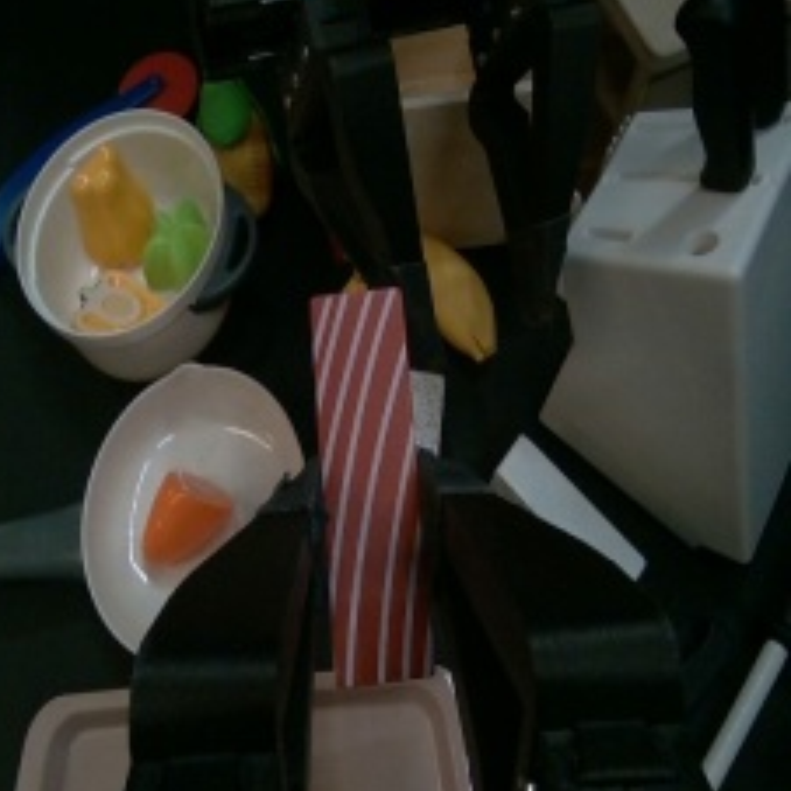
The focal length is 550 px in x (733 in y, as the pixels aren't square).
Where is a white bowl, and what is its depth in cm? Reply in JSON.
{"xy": [225, 425], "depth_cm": 29.9}
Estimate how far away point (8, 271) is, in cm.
36.5
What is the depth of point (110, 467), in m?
0.286
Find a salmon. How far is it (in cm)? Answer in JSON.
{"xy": [369, 505], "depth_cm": 12.6}
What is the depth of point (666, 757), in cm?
6.9
